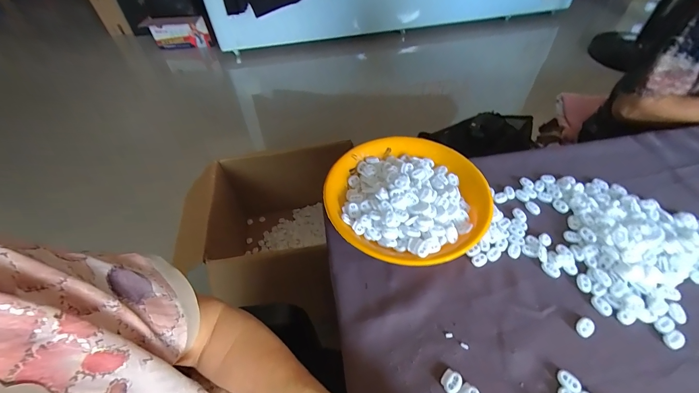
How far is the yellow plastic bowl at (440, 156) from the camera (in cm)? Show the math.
Edges: (322, 200), (493, 200)
Real size: about 26.2 cm
Size in pixels = 493 - 322 = 171 px
Focal length: about 320 px
Depth = focal length * real size / size in pixels = 320 * 26.2 / 171 = 49.0 cm
